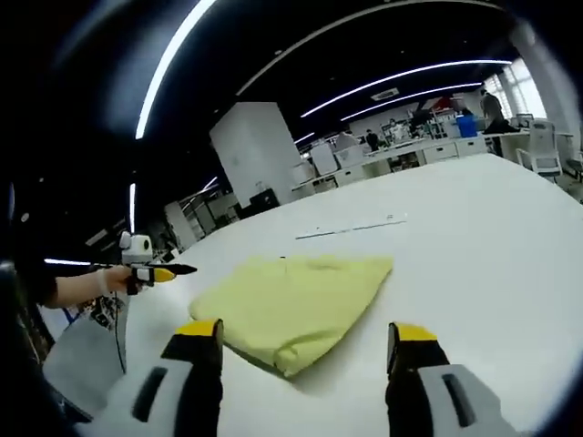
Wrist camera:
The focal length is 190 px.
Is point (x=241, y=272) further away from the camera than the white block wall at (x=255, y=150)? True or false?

false

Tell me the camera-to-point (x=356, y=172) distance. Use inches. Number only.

86

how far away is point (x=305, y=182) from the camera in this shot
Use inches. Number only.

103

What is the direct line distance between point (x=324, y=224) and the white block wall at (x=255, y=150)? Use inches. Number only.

104

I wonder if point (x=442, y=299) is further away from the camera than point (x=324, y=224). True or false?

false

